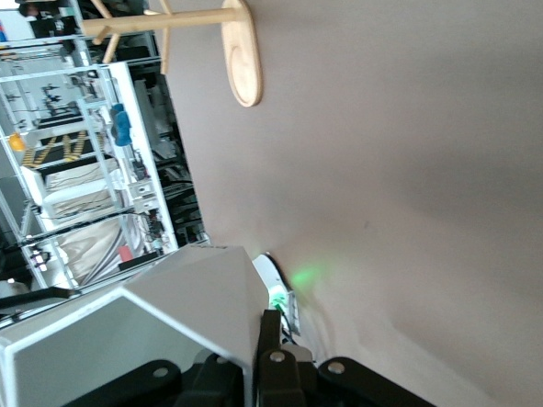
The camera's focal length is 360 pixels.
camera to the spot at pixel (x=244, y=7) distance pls Approximately 66.3 cm
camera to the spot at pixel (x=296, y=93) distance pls Approximately 62.8 cm
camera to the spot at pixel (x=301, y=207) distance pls Approximately 75.4 cm
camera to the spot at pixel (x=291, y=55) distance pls Approximately 60.1 cm
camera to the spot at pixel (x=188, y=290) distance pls Approximately 15.3 cm
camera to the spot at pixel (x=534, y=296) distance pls Approximately 35.4 cm
